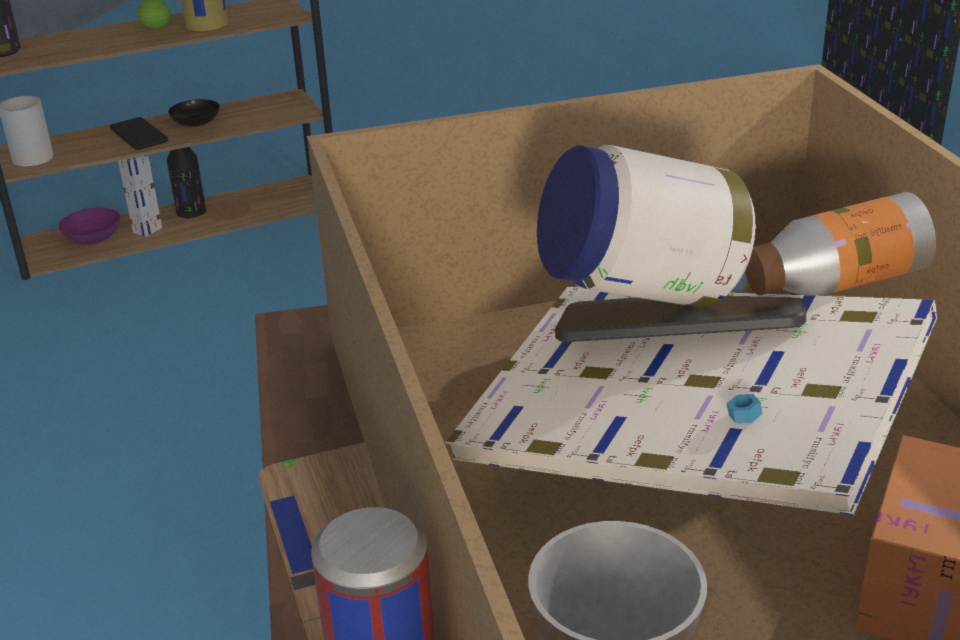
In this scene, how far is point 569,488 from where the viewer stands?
78.7 centimetres

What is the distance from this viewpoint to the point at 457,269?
946 mm

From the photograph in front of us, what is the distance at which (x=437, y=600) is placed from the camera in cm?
61.7

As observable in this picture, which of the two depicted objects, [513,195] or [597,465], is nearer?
[597,465]

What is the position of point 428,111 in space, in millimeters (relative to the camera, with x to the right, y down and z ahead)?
(-127, -513, 3015)

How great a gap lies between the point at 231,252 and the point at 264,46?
1.23 meters

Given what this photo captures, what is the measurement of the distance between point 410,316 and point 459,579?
43.9cm

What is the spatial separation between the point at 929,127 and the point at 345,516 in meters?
2.37

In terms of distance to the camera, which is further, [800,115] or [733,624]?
[800,115]

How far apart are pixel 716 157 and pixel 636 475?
0.37 m

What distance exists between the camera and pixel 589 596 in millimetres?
656

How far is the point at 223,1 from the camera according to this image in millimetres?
2313

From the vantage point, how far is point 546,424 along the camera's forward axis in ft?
2.37

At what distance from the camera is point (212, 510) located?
1766mm

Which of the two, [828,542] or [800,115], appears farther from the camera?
[800,115]

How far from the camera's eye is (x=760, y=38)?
3372mm

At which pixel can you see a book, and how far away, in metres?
(686, 391), 0.707 metres

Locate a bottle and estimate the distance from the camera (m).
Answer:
[845, 248], 0.731 m

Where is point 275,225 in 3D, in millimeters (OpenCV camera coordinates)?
(-422, -195, 2523)
